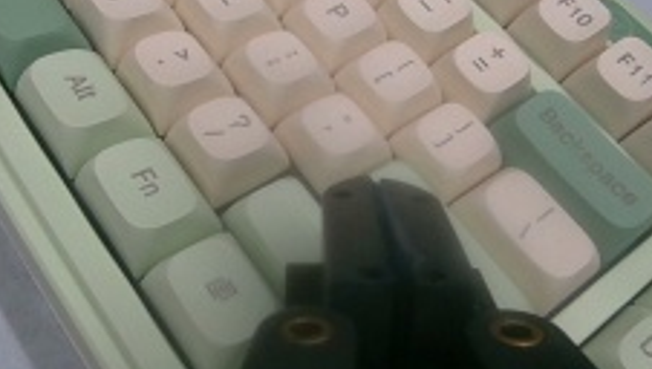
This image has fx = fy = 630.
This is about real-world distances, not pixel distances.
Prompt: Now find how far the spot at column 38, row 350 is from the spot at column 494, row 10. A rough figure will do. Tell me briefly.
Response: 12 cm or so.

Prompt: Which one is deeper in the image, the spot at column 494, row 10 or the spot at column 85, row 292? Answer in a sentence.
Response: The spot at column 494, row 10 is further away.

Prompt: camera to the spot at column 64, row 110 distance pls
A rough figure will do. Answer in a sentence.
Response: I'd estimate 11 cm.

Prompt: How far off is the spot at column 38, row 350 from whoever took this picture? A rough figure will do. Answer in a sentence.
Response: The spot at column 38, row 350 sits about 12 cm away.

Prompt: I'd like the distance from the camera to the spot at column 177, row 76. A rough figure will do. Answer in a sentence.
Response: The spot at column 177, row 76 sits about 12 cm away.

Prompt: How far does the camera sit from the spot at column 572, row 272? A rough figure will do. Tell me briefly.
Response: Approximately 11 cm.

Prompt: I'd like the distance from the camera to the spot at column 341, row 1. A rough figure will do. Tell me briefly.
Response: About 14 cm.

